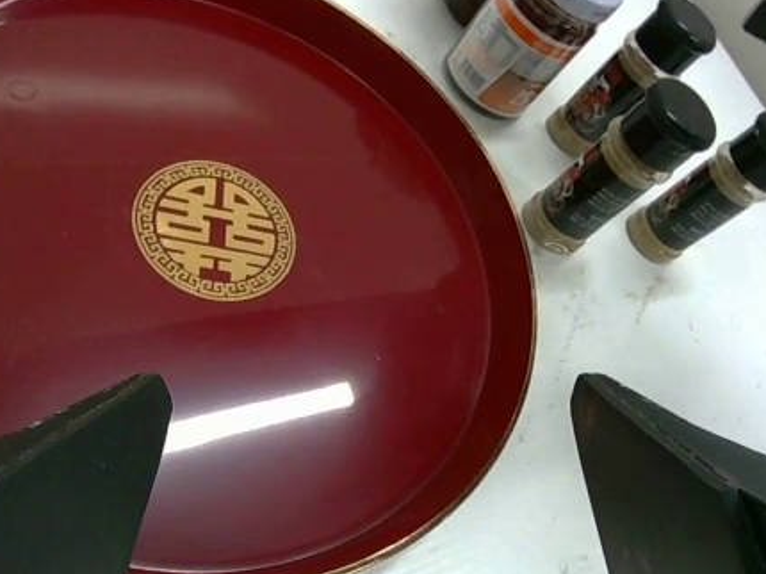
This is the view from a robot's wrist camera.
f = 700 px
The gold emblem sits 29.6 cm from the camera.
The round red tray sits 29.2 cm from the camera.
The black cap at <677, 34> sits 37.4 cm from the camera.
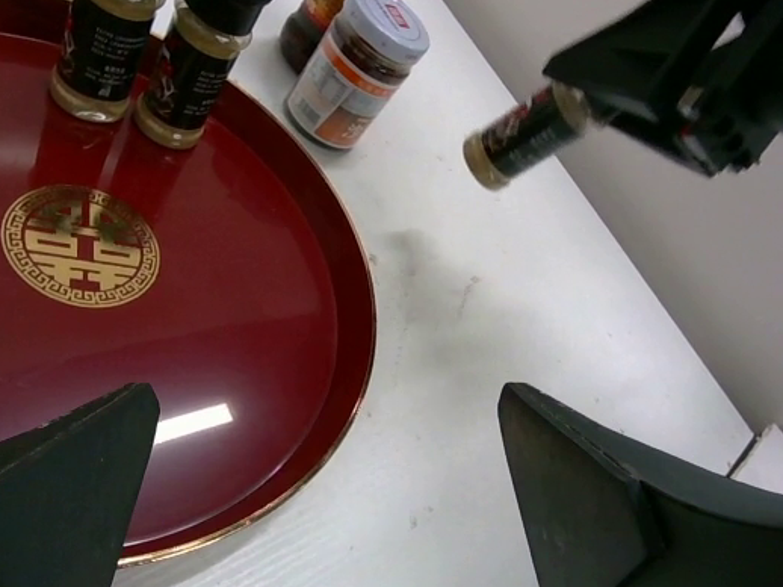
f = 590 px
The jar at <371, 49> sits 36.4 cm from the camera.
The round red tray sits 26.6 cm from the camera.
